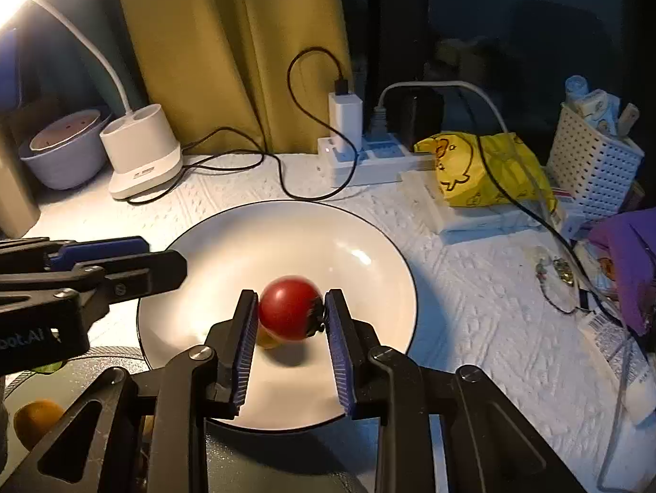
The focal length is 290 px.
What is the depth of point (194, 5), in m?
0.228
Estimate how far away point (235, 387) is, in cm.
7.0
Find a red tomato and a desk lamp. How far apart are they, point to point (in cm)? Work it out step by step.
Red tomato: at (290, 310), depth ≈ 10.8 cm
Desk lamp: at (142, 148), depth ≈ 32.8 cm
Gap in the image plane ≈ 22.3 cm
Depth gap = 32.8 - 10.8 = 22.0 cm
Straight-line distance = √(gap in the image plane² + depth gap²) = √(22.3² + 22.0²) = 31.3 cm
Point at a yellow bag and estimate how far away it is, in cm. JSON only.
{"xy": [465, 183], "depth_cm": 21.8}
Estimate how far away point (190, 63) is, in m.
0.288
